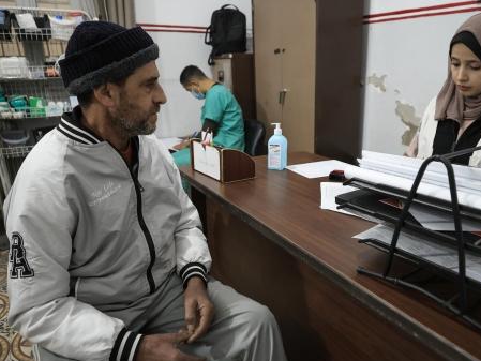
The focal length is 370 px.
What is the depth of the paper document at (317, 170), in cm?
183.6
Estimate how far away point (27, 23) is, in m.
2.672
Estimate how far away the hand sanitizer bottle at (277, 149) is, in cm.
181.3
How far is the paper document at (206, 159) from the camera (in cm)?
173.7
